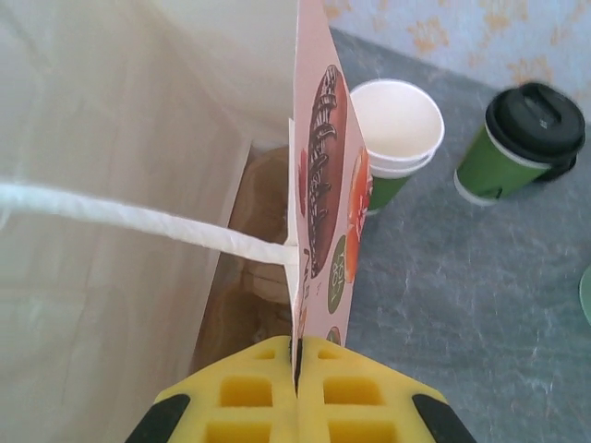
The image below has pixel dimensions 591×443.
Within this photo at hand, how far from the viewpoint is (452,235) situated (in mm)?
401

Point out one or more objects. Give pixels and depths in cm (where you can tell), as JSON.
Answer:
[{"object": "lidded cup", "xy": [522, 138], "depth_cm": 31.8}, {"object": "paper bag", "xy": [323, 185]}]

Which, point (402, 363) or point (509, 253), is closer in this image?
point (402, 363)

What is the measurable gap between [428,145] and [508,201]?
0.190m

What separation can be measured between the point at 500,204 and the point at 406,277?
0.156m

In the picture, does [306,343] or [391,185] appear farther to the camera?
[391,185]

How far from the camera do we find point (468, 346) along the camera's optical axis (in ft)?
1.144

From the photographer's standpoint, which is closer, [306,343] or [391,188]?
[306,343]

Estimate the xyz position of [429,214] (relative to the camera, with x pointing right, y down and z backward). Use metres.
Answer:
(0.149, -0.004, -0.411)

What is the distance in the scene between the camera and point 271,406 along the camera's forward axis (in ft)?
0.204

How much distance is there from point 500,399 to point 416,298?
0.372 feet

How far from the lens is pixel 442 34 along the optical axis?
48.4 centimetres

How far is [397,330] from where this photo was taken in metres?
0.351

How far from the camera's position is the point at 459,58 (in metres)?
0.501

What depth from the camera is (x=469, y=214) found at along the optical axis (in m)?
0.414

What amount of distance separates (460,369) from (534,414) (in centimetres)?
7.2

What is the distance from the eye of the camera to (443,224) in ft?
1.334

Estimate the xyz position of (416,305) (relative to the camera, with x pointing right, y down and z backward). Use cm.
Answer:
(11.9, 8.8, -36.3)
